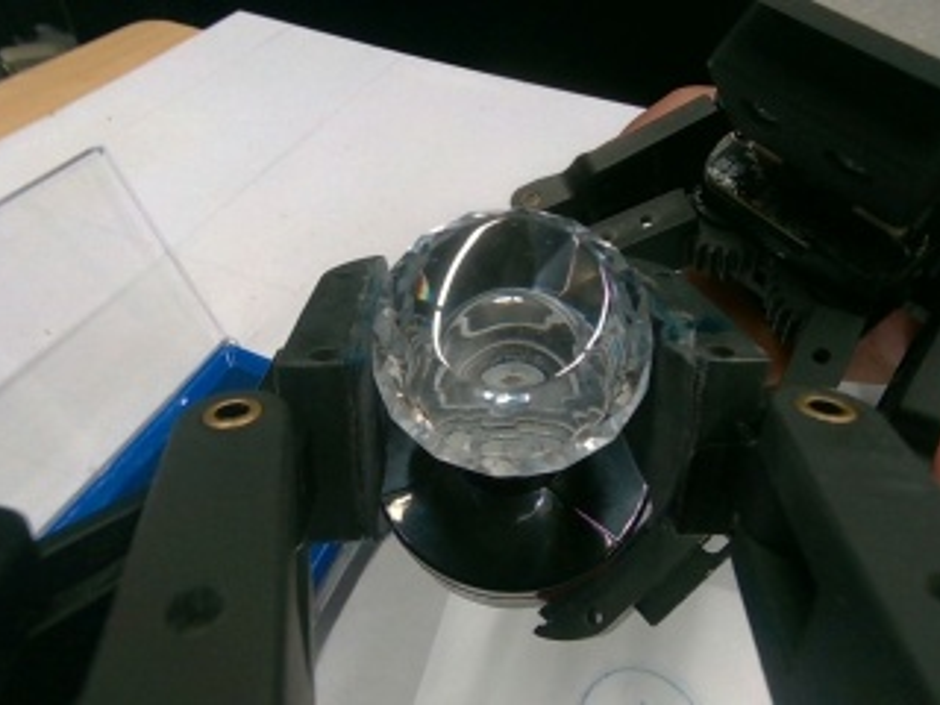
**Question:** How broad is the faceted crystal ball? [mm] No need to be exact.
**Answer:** Best guess: 39 mm.

